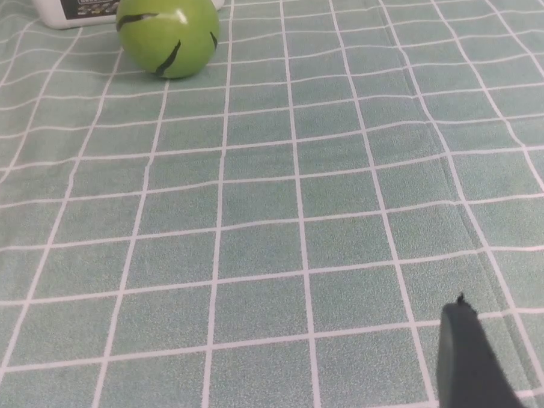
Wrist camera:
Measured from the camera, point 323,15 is 50.3 cm away.
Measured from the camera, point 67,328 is 27.5 cm away.
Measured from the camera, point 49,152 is 39.2 cm away.
